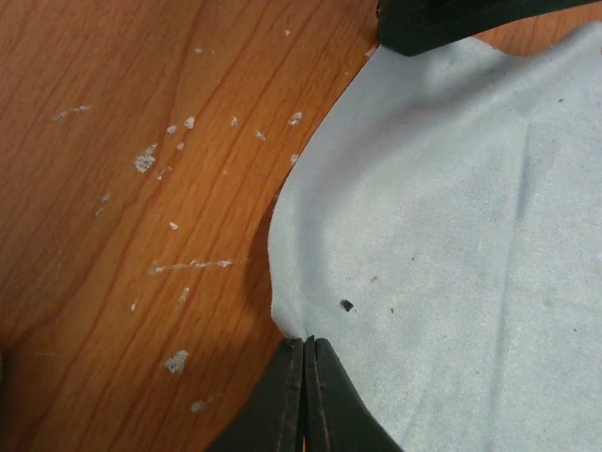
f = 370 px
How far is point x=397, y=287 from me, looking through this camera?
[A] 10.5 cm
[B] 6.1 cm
[A] 10.5 cm

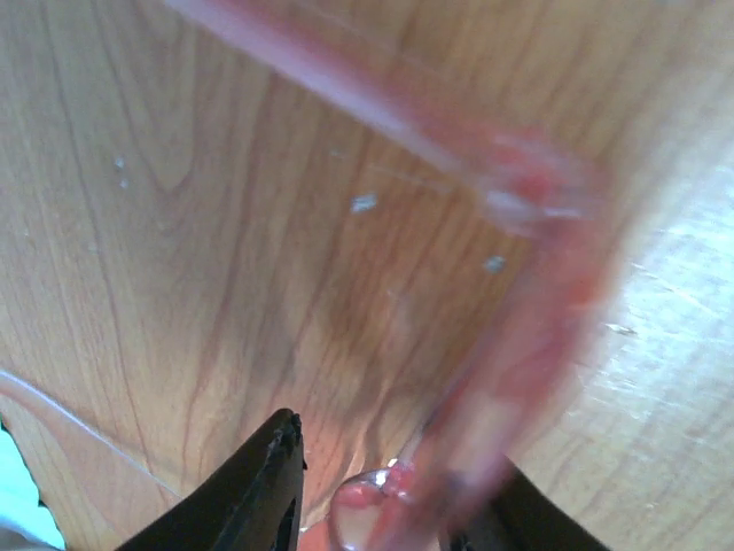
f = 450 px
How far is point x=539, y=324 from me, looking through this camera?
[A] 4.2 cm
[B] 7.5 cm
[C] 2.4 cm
[B] 7.5 cm

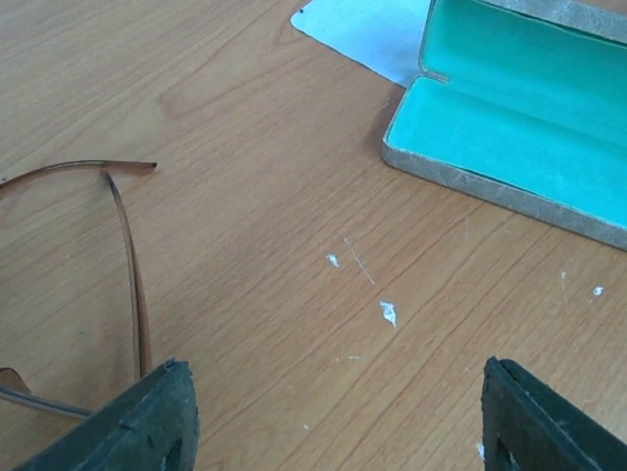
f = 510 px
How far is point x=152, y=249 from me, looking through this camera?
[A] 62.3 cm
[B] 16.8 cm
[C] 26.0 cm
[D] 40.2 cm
[C] 26.0 cm

